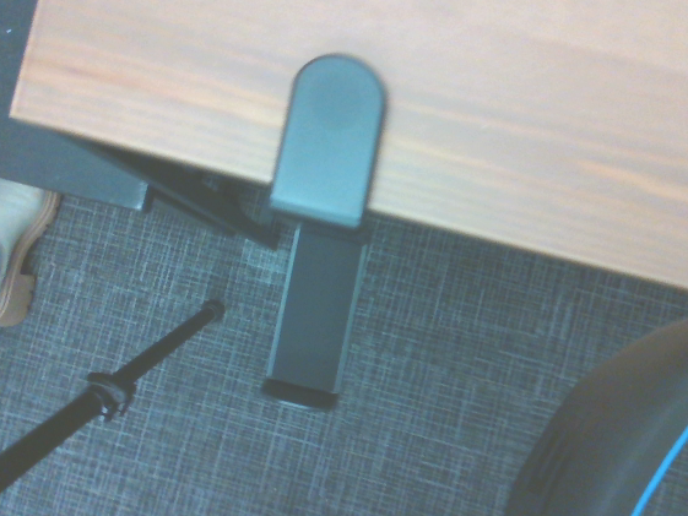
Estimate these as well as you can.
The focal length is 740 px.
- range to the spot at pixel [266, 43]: 30 cm
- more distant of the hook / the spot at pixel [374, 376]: the spot at pixel [374, 376]
